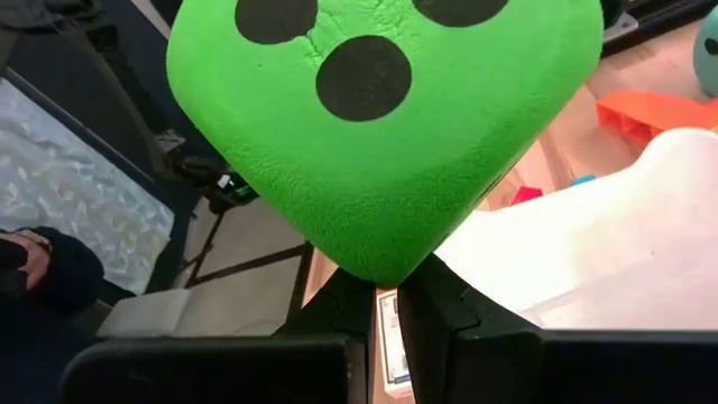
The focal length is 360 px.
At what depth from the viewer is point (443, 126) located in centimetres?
7.2

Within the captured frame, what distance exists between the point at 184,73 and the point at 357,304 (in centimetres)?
6.2

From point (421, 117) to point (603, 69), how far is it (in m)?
0.494

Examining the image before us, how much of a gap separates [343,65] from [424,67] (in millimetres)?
17

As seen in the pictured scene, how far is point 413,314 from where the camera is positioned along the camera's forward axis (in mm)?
81

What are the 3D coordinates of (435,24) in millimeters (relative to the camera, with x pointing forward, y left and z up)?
(74, -16, 36)

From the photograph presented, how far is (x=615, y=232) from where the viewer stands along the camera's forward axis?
0.294m

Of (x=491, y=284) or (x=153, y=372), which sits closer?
(x=153, y=372)

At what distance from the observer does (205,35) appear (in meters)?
0.082

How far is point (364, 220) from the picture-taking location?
0.241 feet

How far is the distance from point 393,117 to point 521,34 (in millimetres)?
30

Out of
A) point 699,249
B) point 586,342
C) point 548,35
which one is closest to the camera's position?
point 586,342

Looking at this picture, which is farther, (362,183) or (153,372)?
(362,183)

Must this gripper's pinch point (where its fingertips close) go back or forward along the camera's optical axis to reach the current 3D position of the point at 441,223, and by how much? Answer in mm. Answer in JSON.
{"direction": "back", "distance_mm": 37}

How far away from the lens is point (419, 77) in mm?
73

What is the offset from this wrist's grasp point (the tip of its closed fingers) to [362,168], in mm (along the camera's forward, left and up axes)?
(-36, 10, 25)

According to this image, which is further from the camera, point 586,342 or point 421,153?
point 421,153

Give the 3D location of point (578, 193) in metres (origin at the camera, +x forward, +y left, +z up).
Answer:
(0.302, -0.183, 0.006)

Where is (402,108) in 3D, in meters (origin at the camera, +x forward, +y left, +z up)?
(0.073, -0.009, 0.018)

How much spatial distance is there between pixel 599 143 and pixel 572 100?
87 millimetres

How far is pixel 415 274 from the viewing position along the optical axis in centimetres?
8.3

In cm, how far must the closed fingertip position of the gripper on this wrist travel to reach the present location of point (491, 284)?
25.4

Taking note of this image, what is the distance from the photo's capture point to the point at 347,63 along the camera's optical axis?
7.6 centimetres

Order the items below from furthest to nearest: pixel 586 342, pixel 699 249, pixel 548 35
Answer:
pixel 699 249
pixel 548 35
pixel 586 342

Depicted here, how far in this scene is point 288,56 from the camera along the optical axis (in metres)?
0.079

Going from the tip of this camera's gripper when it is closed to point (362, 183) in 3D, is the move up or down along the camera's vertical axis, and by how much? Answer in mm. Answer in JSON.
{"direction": "up", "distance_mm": 22}
